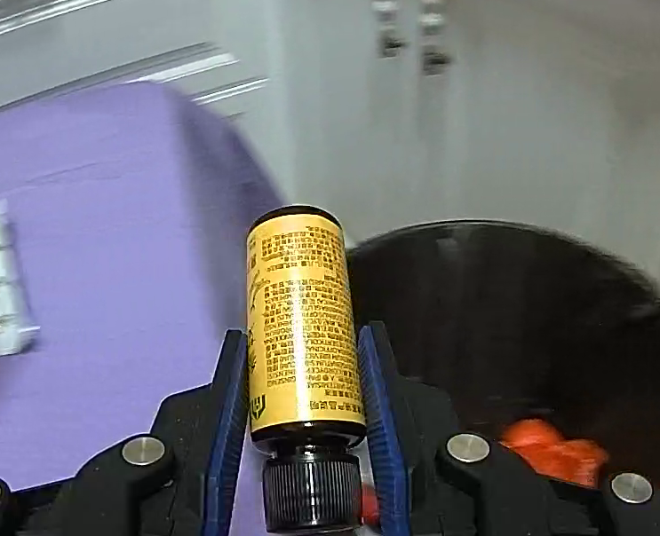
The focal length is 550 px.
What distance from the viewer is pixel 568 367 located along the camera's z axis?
39.4 centimetres

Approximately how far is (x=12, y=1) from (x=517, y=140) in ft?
2.316

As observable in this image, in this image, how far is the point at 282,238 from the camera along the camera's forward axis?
4.62 inches

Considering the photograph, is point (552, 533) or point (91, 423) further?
point (91, 423)

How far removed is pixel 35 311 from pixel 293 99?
780mm

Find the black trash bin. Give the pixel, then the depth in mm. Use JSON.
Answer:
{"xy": [562, 327], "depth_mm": 386}

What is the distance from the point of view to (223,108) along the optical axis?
924mm

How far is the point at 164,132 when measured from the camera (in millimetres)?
374

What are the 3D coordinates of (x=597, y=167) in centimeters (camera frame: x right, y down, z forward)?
(23.4, -8.3, 42.9)

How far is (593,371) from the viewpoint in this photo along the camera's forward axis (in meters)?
0.372

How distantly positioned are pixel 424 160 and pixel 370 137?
0.394 feet

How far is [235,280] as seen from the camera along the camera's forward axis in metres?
0.317

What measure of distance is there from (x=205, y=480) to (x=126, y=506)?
13mm

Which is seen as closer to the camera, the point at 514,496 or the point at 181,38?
the point at 514,496

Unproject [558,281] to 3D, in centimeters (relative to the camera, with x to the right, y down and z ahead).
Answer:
(16.7, 1.3, 37.6)

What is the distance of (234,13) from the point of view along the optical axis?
0.825 metres

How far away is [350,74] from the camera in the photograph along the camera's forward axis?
0.734m

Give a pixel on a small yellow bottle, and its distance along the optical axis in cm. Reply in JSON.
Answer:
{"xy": [300, 318], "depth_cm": 10.9}

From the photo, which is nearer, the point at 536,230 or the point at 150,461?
the point at 150,461
